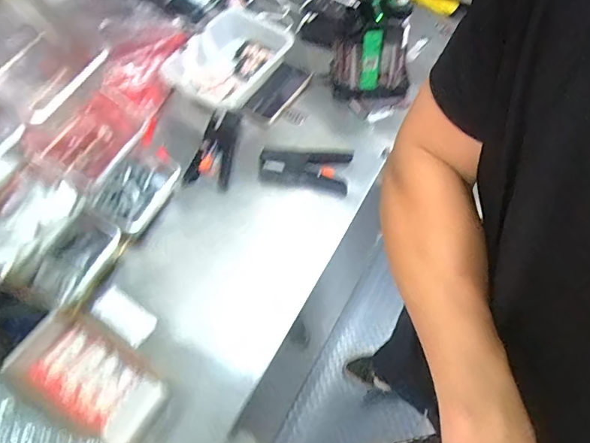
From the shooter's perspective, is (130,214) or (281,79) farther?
(281,79)

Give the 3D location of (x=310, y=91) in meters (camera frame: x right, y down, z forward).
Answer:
(0.033, -0.273, 0.930)

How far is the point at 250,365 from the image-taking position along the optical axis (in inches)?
27.52

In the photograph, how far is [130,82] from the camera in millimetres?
878

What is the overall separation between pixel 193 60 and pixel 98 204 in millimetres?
370

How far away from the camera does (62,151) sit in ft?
2.49

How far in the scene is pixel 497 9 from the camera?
0.29m

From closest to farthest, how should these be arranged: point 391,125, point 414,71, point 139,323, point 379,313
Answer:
point 139,323
point 391,125
point 414,71
point 379,313

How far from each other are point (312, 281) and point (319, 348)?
70.3 centimetres

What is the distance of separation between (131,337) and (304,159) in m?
0.41

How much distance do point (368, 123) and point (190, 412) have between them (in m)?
0.60

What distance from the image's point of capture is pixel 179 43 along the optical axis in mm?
935

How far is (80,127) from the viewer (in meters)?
0.77

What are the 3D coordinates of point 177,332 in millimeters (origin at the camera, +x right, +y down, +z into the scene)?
(-181, 171, 716)

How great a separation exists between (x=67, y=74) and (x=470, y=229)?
1.923 ft

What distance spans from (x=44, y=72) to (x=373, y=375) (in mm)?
1109

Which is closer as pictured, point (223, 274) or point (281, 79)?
point (223, 274)

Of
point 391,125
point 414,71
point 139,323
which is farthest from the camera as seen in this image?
point 414,71

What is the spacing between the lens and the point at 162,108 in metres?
0.92

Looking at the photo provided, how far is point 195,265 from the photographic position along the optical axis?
0.77m

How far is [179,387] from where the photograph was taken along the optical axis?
65.9 centimetres

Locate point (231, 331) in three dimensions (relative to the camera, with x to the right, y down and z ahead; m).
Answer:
(-0.099, 0.175, 0.729)

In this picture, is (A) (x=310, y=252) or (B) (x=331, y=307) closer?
(A) (x=310, y=252)
